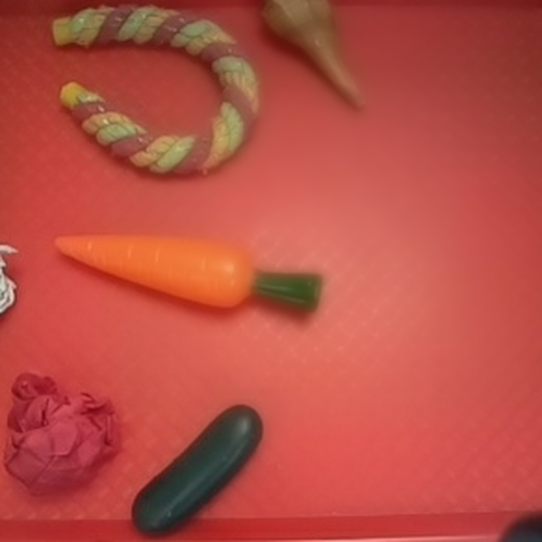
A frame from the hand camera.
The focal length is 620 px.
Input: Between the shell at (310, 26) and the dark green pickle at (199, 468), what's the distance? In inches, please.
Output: 8.6 inches.
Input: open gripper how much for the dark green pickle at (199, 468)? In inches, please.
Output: 0.9 inches.
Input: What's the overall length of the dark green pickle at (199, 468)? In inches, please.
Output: 2.8 inches.
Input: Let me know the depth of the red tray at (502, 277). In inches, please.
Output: 11.6 inches.
